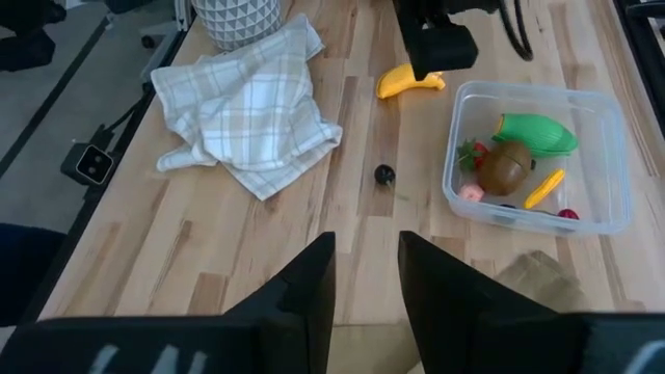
**Question:** Switching this landscape shot to portrait by rotating it 90 degrees to the left, is the tupperware seen at (x=615, y=136) above or below the dark berry seen at (x=384, y=176)?
**Answer:** above

**Question:** If you pull the tupperware seen at (x=615, y=136) toward the centre of the photo, on which side of it are you, right or left?
**Answer:** left

